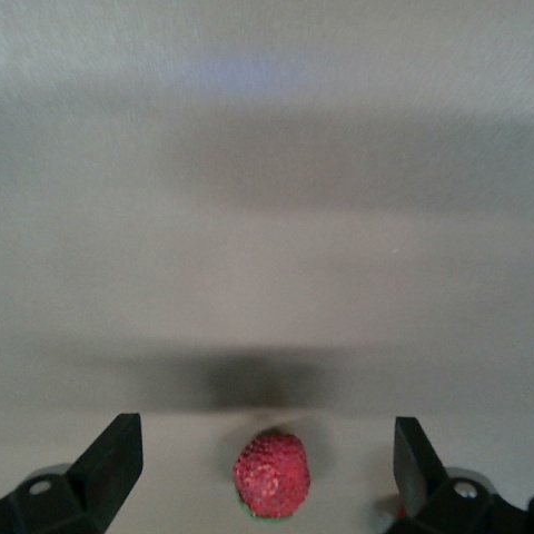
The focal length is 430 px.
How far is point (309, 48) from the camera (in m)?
0.131
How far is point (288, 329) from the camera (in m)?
0.170
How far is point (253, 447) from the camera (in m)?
0.177
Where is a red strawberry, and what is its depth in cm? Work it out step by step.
Position in the image: (272, 477)
Edge pixels: (234, 476), (309, 476)
Apparent size = 309 - 234 = 75 px
Actual size ≈ 3.1 cm
Depth = focal length × actual size / apparent size = 430 × 3.1 / 75 = 17.8 cm
